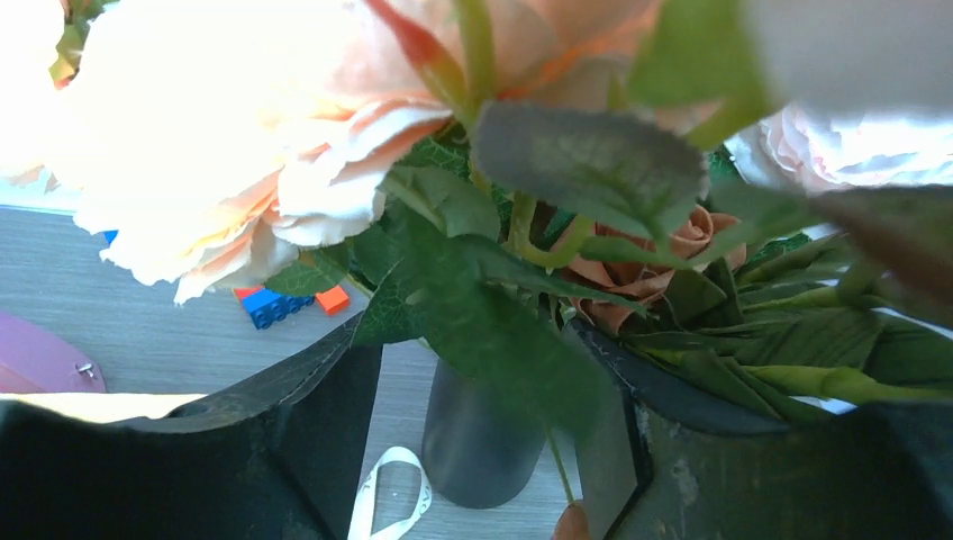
The range from the camera to the green flower stem near (474, 23) is 6.9 centimeters.
